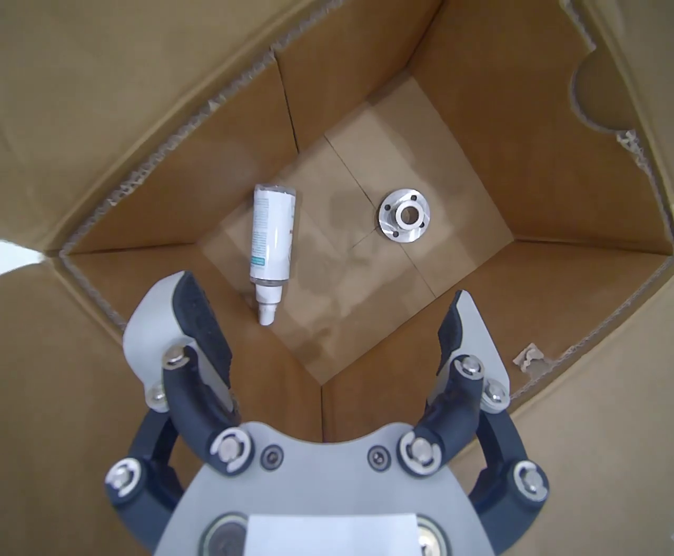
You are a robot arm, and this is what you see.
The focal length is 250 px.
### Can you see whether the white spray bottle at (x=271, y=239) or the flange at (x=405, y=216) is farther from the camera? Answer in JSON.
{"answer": "flange"}

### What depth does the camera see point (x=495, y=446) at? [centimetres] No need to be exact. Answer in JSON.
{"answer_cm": 7}

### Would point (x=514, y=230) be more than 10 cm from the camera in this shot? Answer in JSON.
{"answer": true}

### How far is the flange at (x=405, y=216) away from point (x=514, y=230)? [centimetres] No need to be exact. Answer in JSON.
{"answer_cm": 12}

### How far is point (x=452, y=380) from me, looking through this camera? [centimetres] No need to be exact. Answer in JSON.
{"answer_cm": 8}

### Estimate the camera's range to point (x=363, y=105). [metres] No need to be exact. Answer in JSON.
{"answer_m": 0.25}

